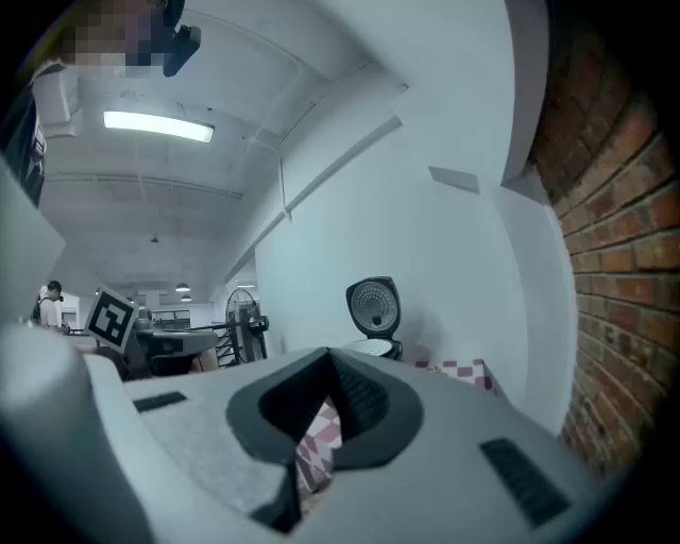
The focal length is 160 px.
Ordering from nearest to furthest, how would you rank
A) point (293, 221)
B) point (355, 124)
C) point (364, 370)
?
1. point (364, 370)
2. point (355, 124)
3. point (293, 221)

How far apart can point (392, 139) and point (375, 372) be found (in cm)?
121.5

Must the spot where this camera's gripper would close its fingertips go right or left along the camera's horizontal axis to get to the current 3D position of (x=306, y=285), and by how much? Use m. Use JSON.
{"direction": "left", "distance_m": 0.204}

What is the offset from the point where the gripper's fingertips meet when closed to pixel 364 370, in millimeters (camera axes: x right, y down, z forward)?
(25, 0, -30)

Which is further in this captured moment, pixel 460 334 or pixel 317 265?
pixel 317 265

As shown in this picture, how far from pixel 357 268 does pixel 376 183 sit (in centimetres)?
55.4

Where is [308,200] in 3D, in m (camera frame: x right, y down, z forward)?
(-0.202, -0.647, 1.381)

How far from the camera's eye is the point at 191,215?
9.038 ft

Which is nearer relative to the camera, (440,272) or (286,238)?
(440,272)

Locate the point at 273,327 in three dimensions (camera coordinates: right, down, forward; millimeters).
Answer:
(-690, 683, 1811)

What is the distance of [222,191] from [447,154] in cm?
338.7

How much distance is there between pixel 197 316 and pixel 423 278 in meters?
6.512

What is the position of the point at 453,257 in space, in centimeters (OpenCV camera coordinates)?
(56.2, -6.2, 63.0)

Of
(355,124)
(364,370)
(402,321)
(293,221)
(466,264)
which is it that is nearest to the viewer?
(364,370)

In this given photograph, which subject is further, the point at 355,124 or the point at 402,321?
the point at 355,124

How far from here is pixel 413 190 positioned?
0.751m

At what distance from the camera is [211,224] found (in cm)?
335.5

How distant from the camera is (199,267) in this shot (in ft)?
13.256

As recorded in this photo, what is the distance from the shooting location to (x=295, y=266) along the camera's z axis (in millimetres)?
1489

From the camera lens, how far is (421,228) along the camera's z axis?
735mm

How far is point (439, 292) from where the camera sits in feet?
2.200

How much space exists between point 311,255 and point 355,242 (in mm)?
445

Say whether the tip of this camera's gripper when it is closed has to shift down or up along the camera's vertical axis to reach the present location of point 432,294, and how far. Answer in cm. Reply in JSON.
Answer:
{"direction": "down", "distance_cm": 6.1}

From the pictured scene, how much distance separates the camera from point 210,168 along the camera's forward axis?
1.951 meters

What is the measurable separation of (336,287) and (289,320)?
0.735m

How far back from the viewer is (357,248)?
3.310 feet

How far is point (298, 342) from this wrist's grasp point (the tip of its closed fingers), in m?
1.524
